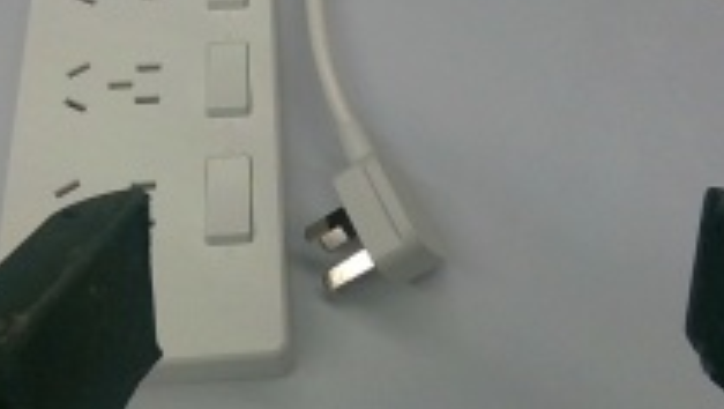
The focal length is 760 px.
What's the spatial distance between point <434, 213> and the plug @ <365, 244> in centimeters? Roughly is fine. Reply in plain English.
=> I get 4 cm.
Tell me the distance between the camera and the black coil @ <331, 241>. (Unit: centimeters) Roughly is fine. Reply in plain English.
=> I don't see any black coil in this image.
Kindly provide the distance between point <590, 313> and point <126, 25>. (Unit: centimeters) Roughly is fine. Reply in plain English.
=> 18 cm
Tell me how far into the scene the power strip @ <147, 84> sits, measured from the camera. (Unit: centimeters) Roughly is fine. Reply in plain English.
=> Its depth is about 25 cm.
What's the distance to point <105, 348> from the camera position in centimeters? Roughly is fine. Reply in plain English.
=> It's 8 cm away.
